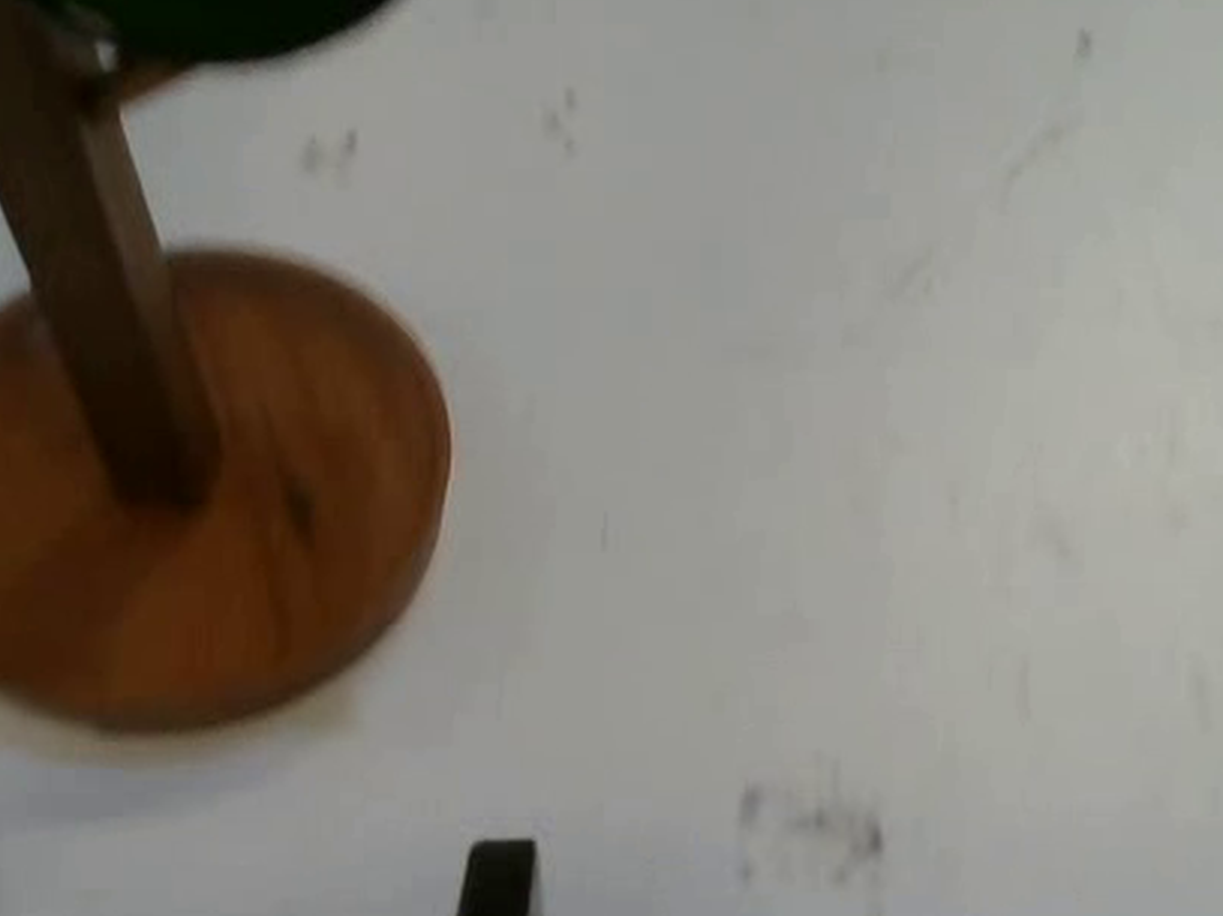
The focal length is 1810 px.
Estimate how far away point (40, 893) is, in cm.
42.6
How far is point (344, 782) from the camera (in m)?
0.438
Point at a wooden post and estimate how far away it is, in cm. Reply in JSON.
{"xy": [52, 148], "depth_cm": 36.5}
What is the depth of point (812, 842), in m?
0.424
